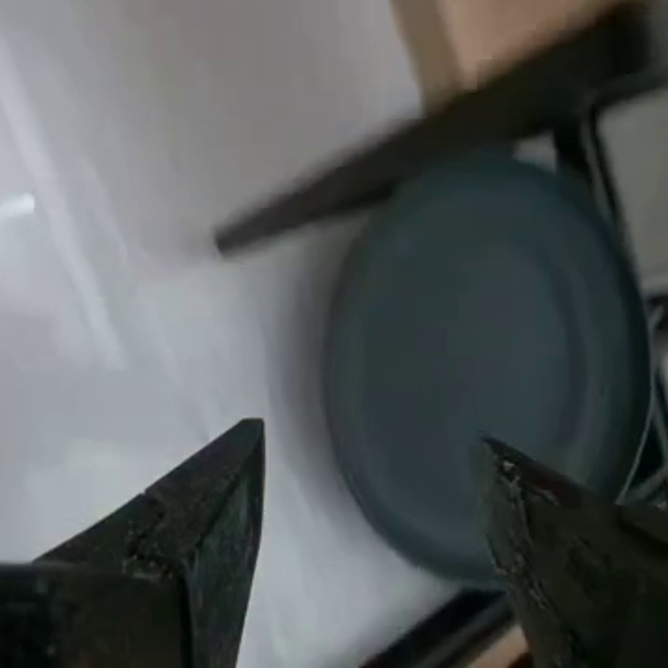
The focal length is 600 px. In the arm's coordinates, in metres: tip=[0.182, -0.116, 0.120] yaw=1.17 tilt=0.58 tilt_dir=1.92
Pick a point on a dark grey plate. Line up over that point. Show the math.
Dark grey plate: pixel (494, 353)
Where the gripper would land: (181, 392)
Error right in the picture ≈ 0.155 m
Error up in the picture ≈ 0.014 m
Picture right, in the arm's axes = (cos(yaw), sin(yaw)) = (cos(1.17), sin(1.17)) = (0.390, 0.921)
Picture up, in the arm's axes = (-sin(yaw), cos(yaw)) = (-0.921, 0.390)
Move = error right × picture right + error up × picture up = 0.155 × (0.390, 0.921) + 0.014 × (-0.921, 0.390) = (0.048, 0.148) m
New position = tip + move = (0.182, -0.116) + (0.048, 0.148) = (0.230, 0.032) m
Length of the move = √(0.048² + 0.148²) = 0.156 m
Lined up already (within 0.02 m)? 0.156 ≥ 0.02, so no
